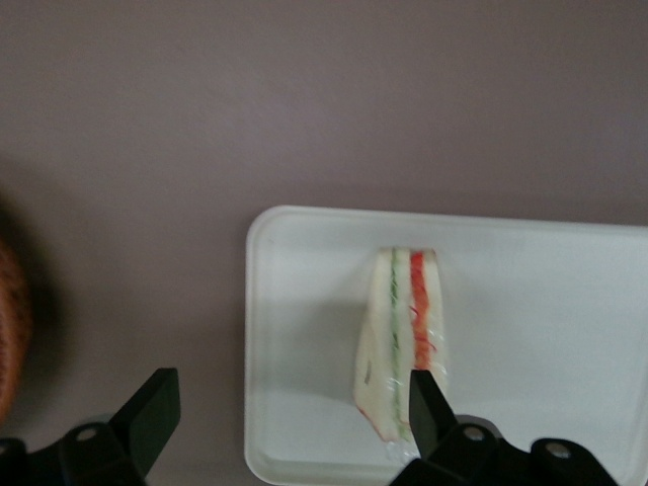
1. Along the approach axis, how far is the tray located at (547, 305) ahead of the jaws? (Unit: mm) A rough figure will do. Leave out the unit.
177
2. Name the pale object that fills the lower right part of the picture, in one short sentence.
It is a white tray with rounded corners.
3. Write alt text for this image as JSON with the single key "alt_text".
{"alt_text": "A wrapped sandwich wedge on a white tray, seen from above between two black gripper fingers, with part of a brown object at the left edge."}
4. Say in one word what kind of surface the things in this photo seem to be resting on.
Table
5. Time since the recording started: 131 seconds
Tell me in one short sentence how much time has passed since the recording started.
131 seconds have passed since the recording started.
